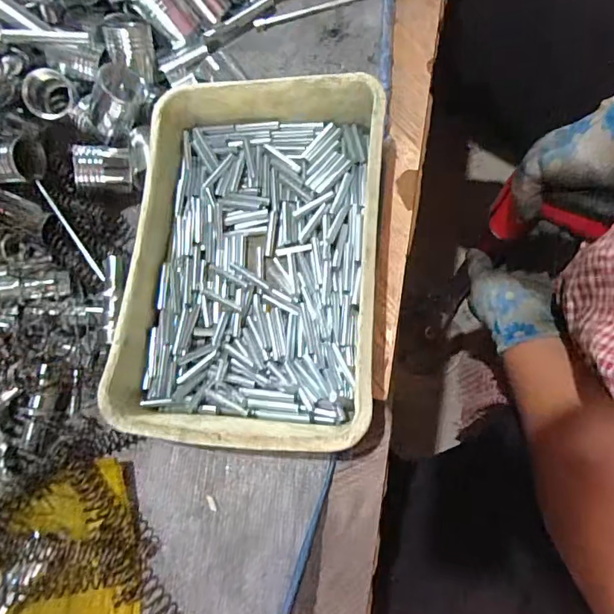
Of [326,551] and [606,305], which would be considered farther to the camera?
[606,305]

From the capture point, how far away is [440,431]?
760mm

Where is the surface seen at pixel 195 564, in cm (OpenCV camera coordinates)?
(-5.8, 13.4, 25.0)

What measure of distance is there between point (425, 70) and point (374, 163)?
0.110 m

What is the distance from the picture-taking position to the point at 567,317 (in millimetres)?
369

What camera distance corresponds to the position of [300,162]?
0.962 feet

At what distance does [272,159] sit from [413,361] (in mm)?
569

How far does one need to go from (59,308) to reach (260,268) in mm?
127

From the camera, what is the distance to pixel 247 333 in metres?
0.271

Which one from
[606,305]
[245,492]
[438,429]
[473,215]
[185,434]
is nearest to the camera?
[185,434]

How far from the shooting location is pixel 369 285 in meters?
0.229

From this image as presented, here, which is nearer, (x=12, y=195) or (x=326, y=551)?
(x=326, y=551)

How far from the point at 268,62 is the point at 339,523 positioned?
29.5 centimetres

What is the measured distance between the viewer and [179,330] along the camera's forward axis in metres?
0.272

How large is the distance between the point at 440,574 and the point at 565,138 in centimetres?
33.5

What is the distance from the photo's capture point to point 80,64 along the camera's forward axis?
303mm

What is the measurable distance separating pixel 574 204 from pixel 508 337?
0.126 meters

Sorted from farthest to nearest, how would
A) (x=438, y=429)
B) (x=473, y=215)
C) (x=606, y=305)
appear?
(x=473, y=215), (x=438, y=429), (x=606, y=305)

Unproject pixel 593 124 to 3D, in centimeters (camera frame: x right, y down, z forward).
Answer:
(22.4, -14.3, 36.2)

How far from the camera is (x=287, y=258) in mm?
277

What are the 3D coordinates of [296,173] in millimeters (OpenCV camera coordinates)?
(-6, -83, 291)

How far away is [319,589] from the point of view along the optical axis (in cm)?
23.8
